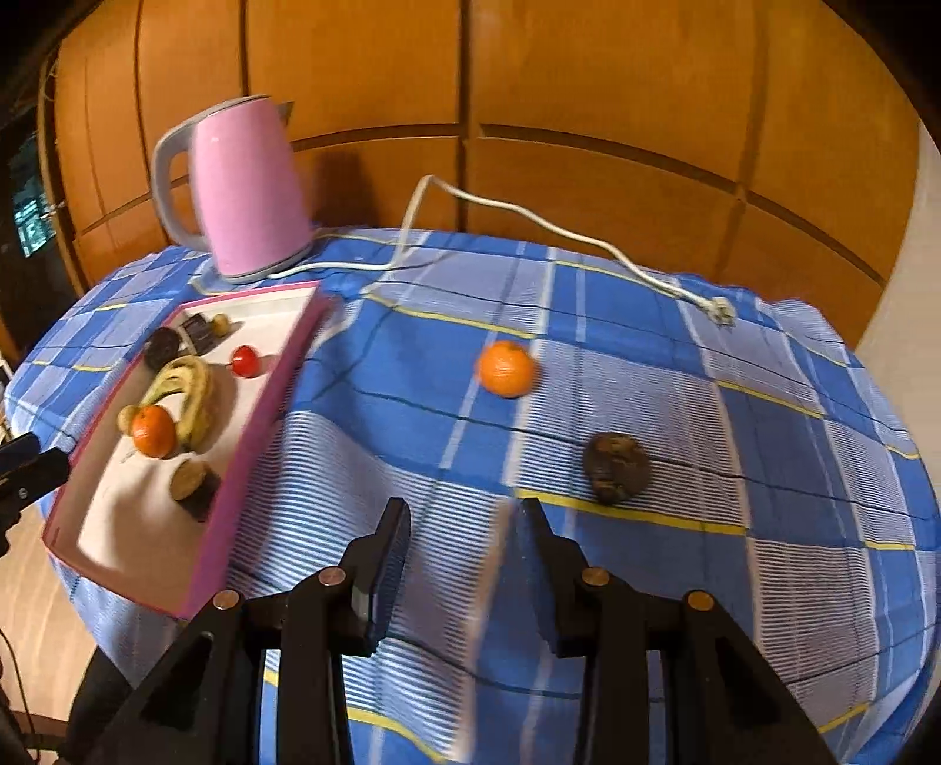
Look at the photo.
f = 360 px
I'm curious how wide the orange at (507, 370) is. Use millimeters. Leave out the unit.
43
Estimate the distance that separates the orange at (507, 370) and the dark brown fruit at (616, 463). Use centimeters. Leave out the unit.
9.5
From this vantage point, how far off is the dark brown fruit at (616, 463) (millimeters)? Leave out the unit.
192
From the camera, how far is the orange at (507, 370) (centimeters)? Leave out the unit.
24.1
